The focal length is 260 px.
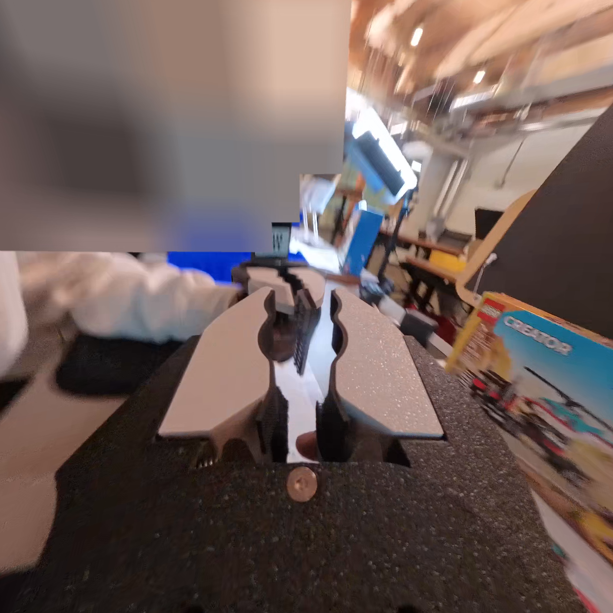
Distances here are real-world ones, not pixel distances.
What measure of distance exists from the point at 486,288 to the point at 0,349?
639 millimetres

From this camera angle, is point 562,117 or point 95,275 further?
point 562,117

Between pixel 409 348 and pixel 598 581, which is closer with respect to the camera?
pixel 409 348

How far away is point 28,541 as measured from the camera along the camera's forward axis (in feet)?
0.549

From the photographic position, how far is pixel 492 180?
15.719 feet

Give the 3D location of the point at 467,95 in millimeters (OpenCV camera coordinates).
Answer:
(2258, -2956, 3605)

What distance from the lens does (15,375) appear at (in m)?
0.334

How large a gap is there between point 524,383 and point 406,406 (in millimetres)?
361

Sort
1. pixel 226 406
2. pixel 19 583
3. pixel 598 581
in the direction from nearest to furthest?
pixel 226 406 → pixel 19 583 → pixel 598 581

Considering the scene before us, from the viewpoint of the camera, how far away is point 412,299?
8.944ft

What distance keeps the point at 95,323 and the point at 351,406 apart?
0.356m

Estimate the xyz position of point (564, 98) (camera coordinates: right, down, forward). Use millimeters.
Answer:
(3532, -2845, 3523)

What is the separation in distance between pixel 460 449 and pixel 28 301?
1.349 feet

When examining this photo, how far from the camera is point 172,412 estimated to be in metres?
0.067

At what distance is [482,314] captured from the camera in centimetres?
37.8

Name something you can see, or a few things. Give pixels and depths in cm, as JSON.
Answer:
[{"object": "white sleeve", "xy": [132, 295], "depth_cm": 30.6}, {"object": "lego box", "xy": [544, 381], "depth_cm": 30.6}]

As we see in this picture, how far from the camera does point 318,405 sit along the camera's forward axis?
341 mm

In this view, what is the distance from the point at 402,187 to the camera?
0.866m
